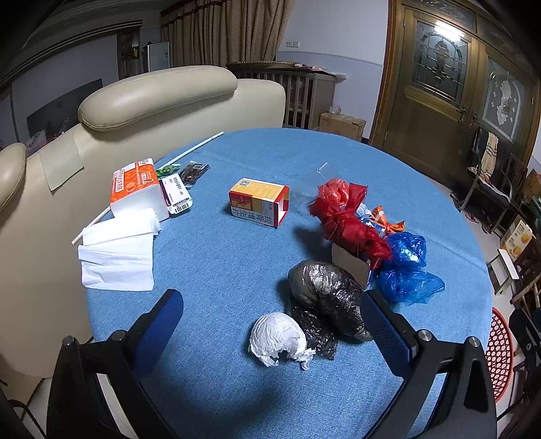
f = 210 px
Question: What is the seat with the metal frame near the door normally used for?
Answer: Sitting on.

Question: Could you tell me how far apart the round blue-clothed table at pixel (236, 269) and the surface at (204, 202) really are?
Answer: around 0.162 metres

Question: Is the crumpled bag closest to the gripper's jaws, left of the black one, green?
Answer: No, it is white.

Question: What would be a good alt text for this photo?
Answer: A black robot gripper reaches over a blue table scattered with knotted plastic bags and small boxes.

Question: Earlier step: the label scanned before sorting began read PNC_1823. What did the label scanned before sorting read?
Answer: The label read PNC_1823.

